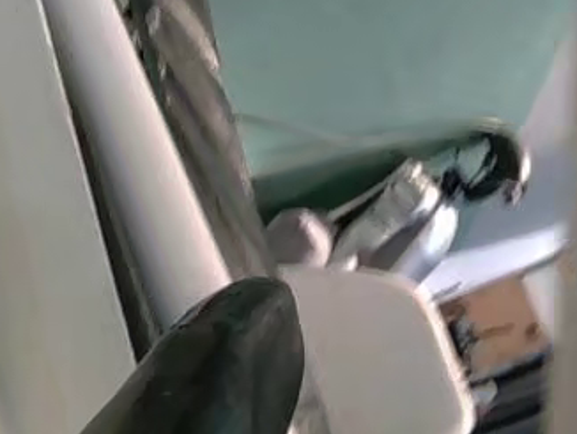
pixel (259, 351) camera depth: 83 millimeters
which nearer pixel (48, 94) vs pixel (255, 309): pixel (255, 309)
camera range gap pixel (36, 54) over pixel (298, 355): 108 millimeters
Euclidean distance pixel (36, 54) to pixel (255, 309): 150 millimeters
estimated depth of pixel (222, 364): 76 millimeters
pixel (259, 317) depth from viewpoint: 86 millimeters
